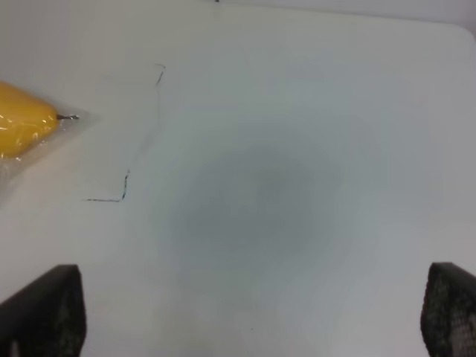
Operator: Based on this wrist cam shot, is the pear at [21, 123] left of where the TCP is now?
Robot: Yes.
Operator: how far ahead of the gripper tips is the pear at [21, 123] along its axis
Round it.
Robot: ~36 centimetres.
